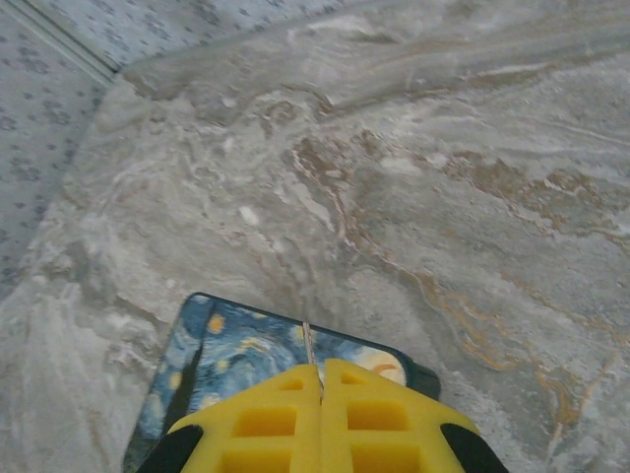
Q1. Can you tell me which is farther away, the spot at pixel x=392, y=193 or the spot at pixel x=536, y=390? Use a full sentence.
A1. When the spot at pixel x=392, y=193 and the spot at pixel x=536, y=390 are compared by camera distance, the farther is the spot at pixel x=392, y=193.

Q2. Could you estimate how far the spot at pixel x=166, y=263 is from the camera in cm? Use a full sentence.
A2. The camera's distance to the spot at pixel x=166, y=263 comes out to 42.0cm.

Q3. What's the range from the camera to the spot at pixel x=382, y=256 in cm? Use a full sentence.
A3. Relative to the camera, the spot at pixel x=382, y=256 sits at a depth of 29.9cm.

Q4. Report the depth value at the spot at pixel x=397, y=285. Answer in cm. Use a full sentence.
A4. From where the picture was taken, the spot at pixel x=397, y=285 is about 28.4cm away.

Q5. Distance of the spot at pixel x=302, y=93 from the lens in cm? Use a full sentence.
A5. The range from the camera to the spot at pixel x=302, y=93 is 41.8cm.

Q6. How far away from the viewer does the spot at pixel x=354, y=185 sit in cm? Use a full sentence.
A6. The photo places the spot at pixel x=354, y=185 at a depth of 33.7cm.

